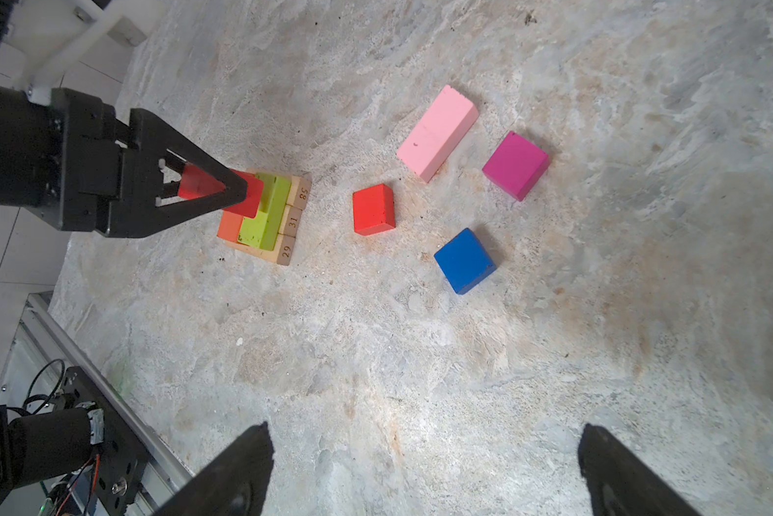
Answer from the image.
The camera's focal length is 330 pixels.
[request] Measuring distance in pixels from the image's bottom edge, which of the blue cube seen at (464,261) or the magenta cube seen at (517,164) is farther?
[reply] the magenta cube
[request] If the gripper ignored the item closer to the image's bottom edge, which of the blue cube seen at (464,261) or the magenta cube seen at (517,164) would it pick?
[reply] the magenta cube
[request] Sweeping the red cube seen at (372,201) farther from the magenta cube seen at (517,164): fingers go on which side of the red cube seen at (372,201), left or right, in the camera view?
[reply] right
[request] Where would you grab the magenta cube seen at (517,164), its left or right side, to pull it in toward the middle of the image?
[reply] left
